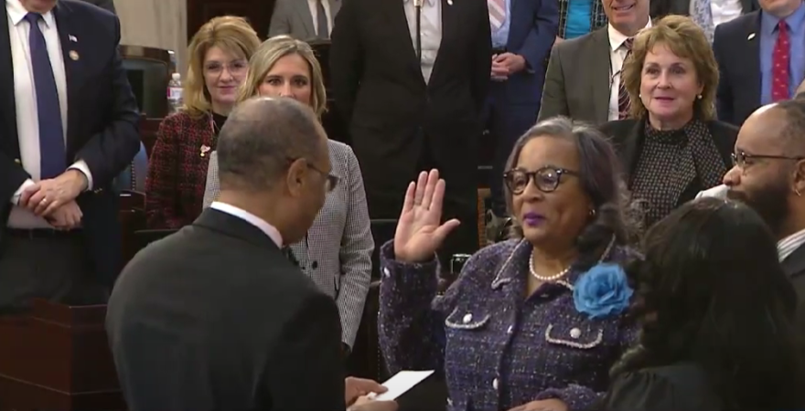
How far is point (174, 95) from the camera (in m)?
13.633
